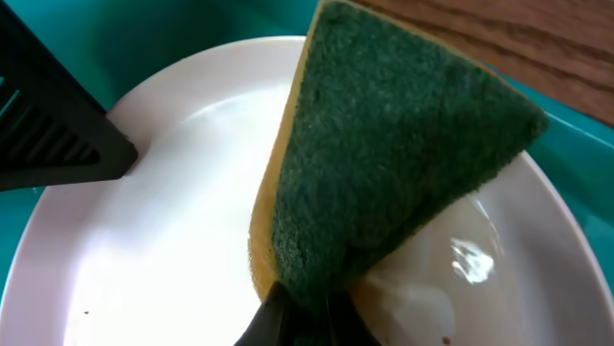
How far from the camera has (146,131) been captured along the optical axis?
0.434ft

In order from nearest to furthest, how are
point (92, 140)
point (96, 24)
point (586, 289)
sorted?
point (586, 289) < point (92, 140) < point (96, 24)

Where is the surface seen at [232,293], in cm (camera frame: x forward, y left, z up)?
(11.4, 2.7, -4.3)

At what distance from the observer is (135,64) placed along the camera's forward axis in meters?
0.16

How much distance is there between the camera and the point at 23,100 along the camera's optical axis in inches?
3.65

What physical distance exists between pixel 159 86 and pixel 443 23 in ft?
0.36

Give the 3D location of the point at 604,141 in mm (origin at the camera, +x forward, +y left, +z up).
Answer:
(92, -87, 9)

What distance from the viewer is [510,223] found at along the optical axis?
0.304ft

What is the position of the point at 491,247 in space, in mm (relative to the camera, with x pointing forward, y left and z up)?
(95, -55, -22)

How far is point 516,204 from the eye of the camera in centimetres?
9.1

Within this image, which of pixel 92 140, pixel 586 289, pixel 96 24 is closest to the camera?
pixel 586 289

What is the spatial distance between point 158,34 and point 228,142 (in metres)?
0.08

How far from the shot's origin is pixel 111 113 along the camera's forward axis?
4.84 inches

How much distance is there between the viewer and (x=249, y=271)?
0.11 metres

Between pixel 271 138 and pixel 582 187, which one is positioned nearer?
pixel 582 187

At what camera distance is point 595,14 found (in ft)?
0.34

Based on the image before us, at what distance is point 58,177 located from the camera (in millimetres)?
113

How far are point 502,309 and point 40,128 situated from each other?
5.98 inches

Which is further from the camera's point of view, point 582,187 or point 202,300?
point 202,300

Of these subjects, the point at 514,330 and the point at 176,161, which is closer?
the point at 514,330

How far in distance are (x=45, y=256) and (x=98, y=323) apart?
0.04m

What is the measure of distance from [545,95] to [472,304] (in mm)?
70

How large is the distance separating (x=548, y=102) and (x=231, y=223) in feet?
0.38
